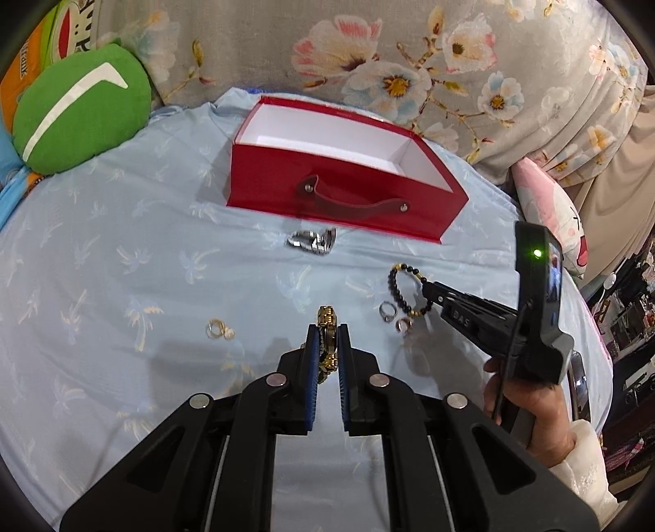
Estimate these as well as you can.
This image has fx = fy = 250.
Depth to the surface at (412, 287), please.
~29 cm

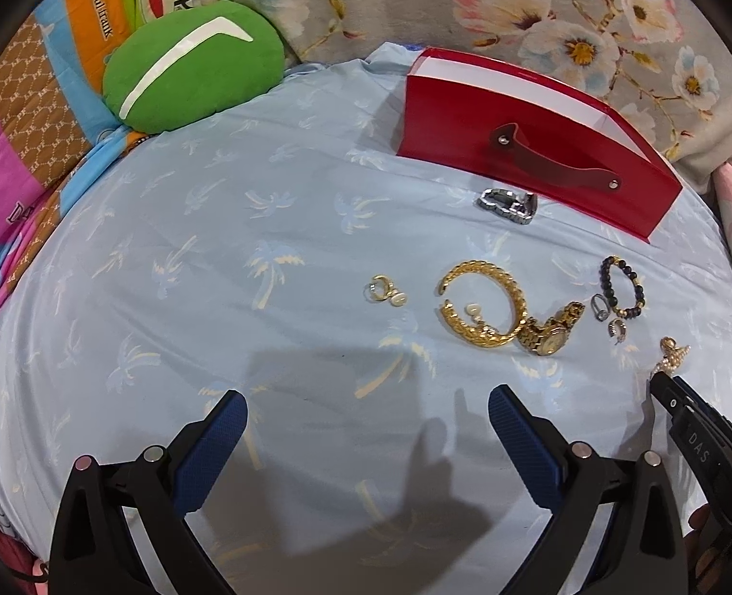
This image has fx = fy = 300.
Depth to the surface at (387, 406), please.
~14 cm

